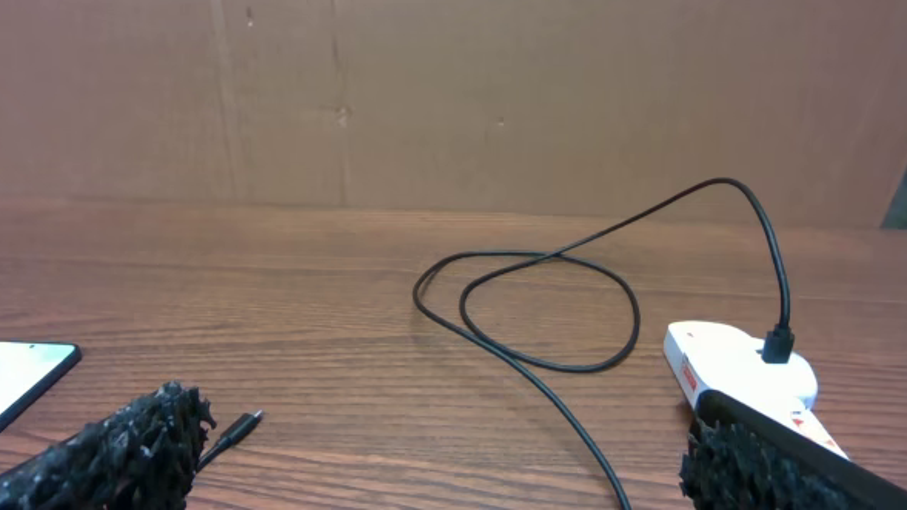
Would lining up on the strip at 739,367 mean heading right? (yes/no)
yes
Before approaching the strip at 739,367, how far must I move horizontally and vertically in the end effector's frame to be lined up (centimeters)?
right 17.3 cm, down 12.7 cm
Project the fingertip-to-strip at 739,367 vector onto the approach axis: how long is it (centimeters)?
approx. 16.7 cm
